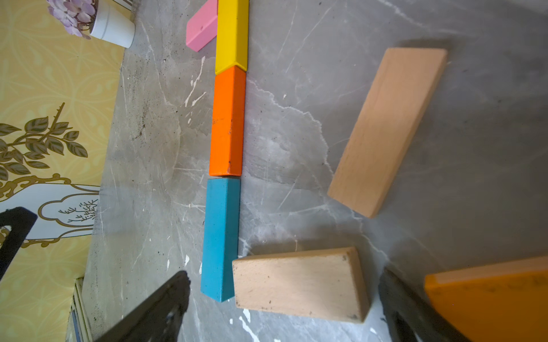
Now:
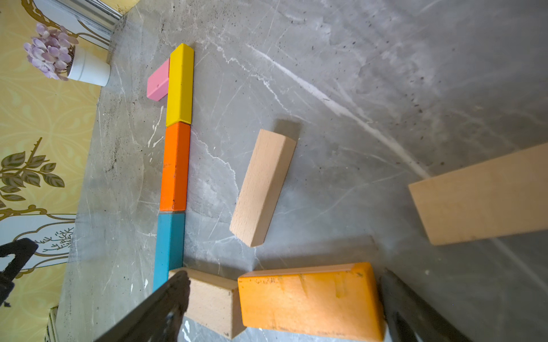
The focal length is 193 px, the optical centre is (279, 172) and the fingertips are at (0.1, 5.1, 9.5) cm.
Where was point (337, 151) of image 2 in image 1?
[541, 71]
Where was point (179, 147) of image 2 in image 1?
[235, 97]
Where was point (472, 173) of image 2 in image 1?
out of view
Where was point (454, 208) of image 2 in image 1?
out of view
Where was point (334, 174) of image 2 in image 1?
[533, 109]
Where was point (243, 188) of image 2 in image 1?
[354, 136]
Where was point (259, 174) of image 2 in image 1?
[388, 112]
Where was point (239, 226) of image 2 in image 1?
[347, 190]
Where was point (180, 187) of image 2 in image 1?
[237, 147]
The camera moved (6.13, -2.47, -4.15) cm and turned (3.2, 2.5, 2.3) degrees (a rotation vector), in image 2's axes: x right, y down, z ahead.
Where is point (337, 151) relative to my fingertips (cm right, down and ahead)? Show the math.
Same point in image 1: (541, 71)
Lens distortion: small
With the camera's turn undone = (541, 71) rotated by (-3.2, -2.5, -2.3) degrees = (508, 80)
Disparity in x = 508 − 337 = 171 px
Pixels from centre = 508 − 279 = 229 px
Depth = (focal length × move right − pixels from centre × move ahead) ÷ disparity = (193 × 6.13 − 229 × (-4.15)) ÷ 171 = (1183.09 − (-950.35)) ÷ 171 = 2133.44 ÷ 171 = 12.5 cm
Right of the camera ≈ 3.8 cm
Down from the camera ≈ -1.2 cm
Offset = (right, down, depth) − fingertips = (3.8, -1.2, 12.5) − (0.1, 5.1, 9.5) = (3.7, -6.3, 3.0) cm
Would the fingertips close on that exact spot? no
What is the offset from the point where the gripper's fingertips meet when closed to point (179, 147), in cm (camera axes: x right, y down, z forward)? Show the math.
Same point in image 1: (235, 97)
Lens distortion: small
With the camera's turn undone = (235, 97) rotated by (-3.2, -2.5, -2.3) degrees = (224, 110)
Disparity in x = 224 − 179 = 45 px
Pixels from centre = 224 − 279 = -55 px
Depth = (focal length × move right − pixels from centre × move ahead) ÷ disparity = (193 × 6.13 − (-55) × (-4.15)) ÷ 45 = (1183.09 − 228.25) ÷ 45 = 954.84 ÷ 45 = 21.2 cm
Right of the camera ≈ -11.0 cm
Down from the camera ≈ -2.5 cm
Offset = (right, down, depth) − fingertips = (-11.0, -2.5, 21.2) − (0.1, 5.1, 9.5) = (-11.1, -7.6, 11.7) cm
Would the fingertips close on that exact spot? no
